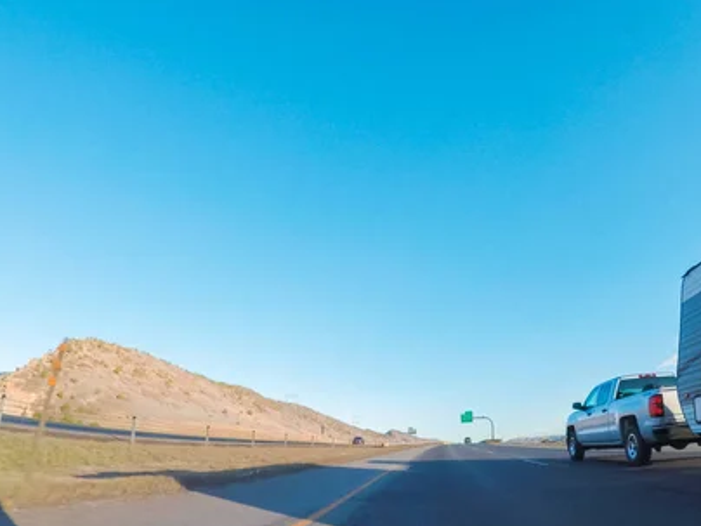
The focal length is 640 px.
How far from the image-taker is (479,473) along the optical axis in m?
17.2

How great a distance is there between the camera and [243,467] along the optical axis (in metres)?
18.4

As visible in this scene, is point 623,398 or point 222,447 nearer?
point 623,398

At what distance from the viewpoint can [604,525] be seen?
7.02 metres

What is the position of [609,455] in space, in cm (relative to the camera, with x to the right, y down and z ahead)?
(921, 683, 2229)

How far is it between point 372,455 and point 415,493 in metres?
26.9

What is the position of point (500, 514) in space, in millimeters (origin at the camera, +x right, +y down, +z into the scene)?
(2015, 3370, 8491)

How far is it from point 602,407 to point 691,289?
15.3 ft

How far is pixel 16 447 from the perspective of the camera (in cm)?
1443

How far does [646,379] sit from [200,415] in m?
59.5

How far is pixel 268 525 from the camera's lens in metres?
7.96

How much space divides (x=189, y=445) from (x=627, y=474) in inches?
803

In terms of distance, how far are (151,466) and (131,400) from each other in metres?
48.0

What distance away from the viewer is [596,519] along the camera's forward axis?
7433 millimetres

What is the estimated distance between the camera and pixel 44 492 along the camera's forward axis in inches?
350

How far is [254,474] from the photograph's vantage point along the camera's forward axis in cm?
1628

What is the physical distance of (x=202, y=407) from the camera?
243 ft

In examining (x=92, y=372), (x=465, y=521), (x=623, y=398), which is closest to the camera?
(x=465, y=521)

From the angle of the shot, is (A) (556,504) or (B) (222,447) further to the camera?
(B) (222,447)

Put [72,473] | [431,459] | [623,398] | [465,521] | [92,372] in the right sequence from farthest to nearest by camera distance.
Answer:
[92,372]
[431,459]
[623,398]
[72,473]
[465,521]

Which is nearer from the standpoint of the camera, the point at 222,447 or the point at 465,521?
the point at 465,521

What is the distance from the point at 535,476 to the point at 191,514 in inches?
345

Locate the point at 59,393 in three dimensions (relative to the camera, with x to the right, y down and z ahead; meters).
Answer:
(-24.85, 11.15, 56.17)
